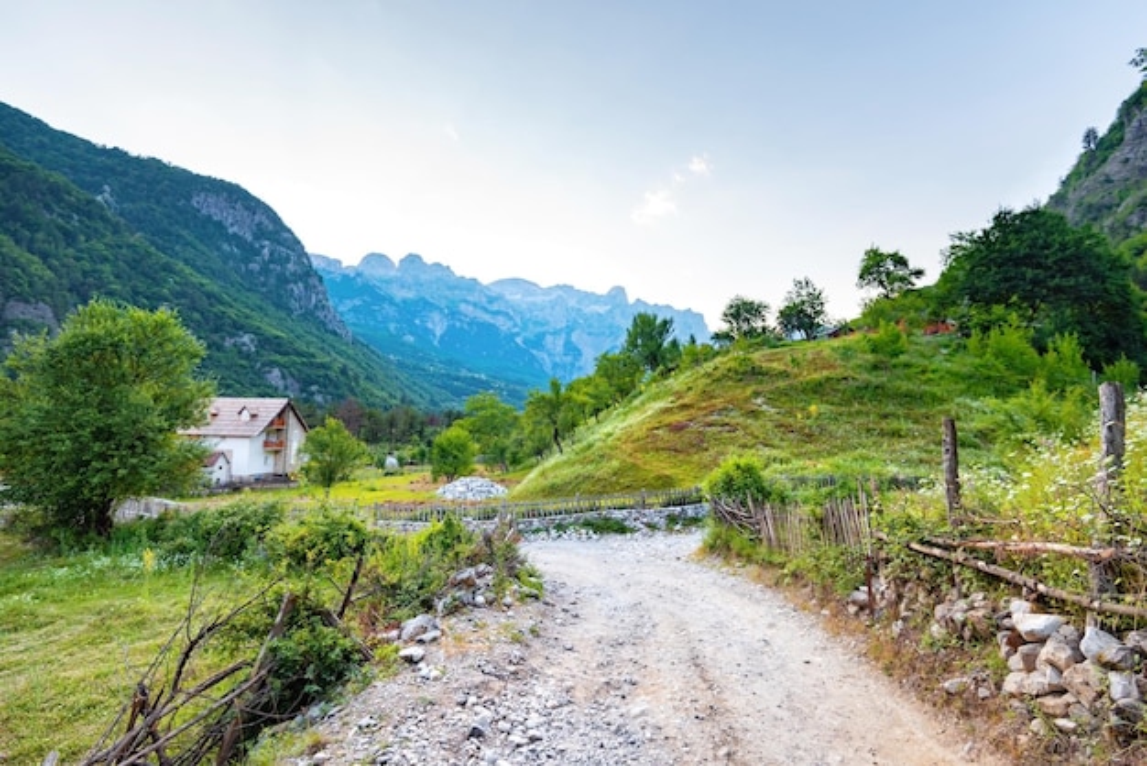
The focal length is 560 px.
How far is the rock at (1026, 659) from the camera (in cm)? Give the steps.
Opposite edges: (1007, 659), (1038, 659)
Actual size ~ 27.1 cm
Size in the image = 1038 - 1007 = 31 px
Depth = focal length * actual size / size in the image = 560 * 27.1 / 31 = 489.5 cm
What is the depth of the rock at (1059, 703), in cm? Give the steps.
Opposite edges: (1037, 707), (1077, 704)
Actual size ~ 31.9 cm
Size in the image = sqrt((1077 - 1037)**2 + (707 - 704)**2) = 40 px
Depth = focal length * actual size / size in the image = 560 * 31.9 / 40 = 446.6 cm
